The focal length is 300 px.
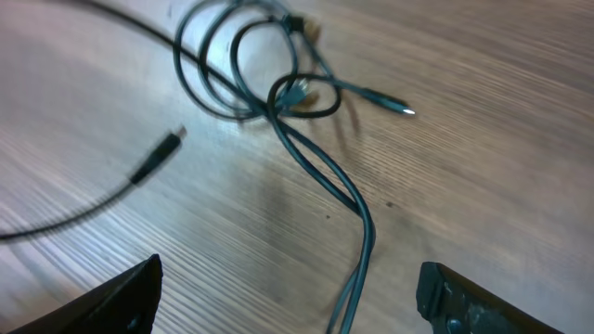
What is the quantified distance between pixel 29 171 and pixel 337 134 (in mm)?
376

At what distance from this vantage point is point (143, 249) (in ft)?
1.060

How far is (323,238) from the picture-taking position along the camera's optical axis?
0.277 metres

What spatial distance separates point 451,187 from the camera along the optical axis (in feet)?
0.829

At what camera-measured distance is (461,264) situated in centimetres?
24.9

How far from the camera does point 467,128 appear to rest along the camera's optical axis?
251mm

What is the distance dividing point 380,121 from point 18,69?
0.444 meters

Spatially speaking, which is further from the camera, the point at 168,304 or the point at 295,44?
the point at 168,304

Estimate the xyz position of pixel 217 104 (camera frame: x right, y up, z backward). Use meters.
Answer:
(-0.078, 0.063, -0.306)

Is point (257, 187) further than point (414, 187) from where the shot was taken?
Yes

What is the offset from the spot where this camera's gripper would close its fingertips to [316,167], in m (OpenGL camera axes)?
(0.021, 0.034, -0.185)

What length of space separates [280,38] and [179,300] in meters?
0.285

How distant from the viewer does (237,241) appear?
0.975ft

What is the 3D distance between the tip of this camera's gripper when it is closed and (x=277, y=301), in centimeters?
21.4

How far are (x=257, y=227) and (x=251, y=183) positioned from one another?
0.044 metres

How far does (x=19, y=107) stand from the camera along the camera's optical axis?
371 mm

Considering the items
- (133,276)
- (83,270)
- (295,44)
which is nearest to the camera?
(133,276)

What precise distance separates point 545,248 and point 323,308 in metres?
0.188

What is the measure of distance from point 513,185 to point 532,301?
0.306ft

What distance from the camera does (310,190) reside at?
28.1 cm

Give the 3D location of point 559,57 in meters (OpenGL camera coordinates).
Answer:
(0.210, 0.087, -0.236)

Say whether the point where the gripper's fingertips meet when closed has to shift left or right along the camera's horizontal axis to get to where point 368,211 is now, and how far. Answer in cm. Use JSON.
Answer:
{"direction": "right", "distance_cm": 6.4}

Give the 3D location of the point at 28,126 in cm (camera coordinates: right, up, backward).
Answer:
(-32.7, 4.9, -36.7)

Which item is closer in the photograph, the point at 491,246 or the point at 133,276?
the point at 133,276

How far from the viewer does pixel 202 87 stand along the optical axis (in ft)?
1.019

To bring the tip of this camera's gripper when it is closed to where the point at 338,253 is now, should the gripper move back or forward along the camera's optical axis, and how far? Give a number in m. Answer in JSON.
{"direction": "forward", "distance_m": 0.179}

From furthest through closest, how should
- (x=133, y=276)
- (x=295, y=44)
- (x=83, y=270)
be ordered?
(x=83, y=270)
(x=295, y=44)
(x=133, y=276)
